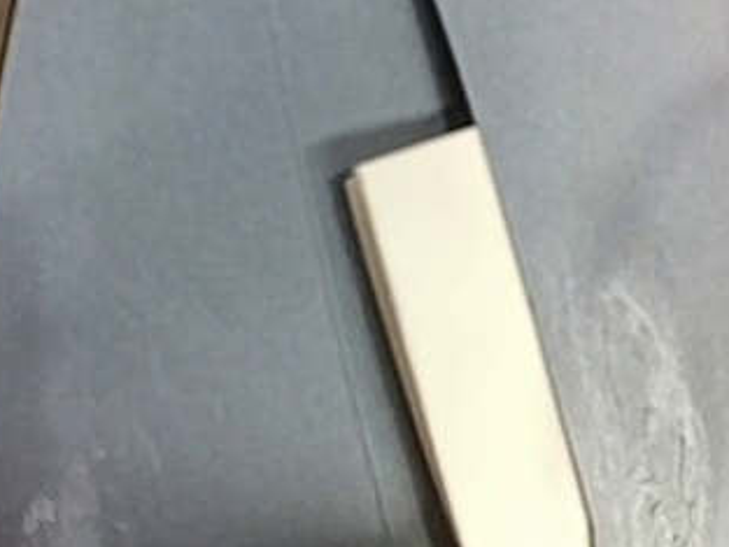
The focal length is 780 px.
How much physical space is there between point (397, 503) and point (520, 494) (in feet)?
0.063

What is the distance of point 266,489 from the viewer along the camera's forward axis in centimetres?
8.8

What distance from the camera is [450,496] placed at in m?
0.098

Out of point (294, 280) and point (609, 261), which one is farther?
point (609, 261)

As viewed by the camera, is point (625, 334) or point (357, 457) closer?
point (357, 457)

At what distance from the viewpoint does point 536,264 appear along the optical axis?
104mm

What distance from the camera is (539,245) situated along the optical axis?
0.340 ft

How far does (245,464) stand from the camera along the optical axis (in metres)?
0.086

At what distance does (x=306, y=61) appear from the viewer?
3.42 inches

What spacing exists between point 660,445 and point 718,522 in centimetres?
2.7

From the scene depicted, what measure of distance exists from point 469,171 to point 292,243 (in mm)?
25

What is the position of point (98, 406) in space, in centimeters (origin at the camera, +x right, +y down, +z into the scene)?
(-2.8, 1.4, 7.9)

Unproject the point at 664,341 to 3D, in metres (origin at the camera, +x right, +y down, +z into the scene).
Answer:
(0.047, 0.011, 0.118)

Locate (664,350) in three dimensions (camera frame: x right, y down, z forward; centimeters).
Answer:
(4.7, 1.3, 11.8)

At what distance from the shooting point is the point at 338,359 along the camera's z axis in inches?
3.59

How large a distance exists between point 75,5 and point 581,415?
85mm

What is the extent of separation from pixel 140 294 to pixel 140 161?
14 millimetres

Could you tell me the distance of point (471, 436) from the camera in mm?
99

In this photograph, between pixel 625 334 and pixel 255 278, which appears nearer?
pixel 255 278

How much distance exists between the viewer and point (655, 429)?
118 millimetres

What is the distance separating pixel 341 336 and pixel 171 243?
23mm
